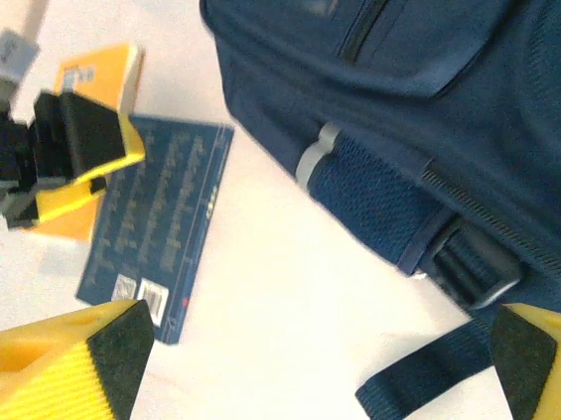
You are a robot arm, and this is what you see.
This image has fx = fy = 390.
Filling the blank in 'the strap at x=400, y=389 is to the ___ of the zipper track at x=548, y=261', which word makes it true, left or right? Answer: left
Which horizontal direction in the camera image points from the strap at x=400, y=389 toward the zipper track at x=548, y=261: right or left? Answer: right
